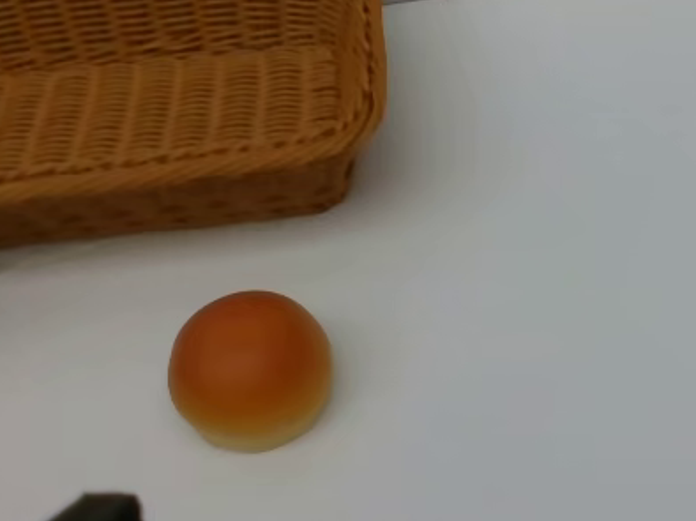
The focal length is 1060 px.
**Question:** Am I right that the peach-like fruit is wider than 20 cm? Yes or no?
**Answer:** No

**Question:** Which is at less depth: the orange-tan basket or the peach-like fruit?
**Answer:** peach-like fruit

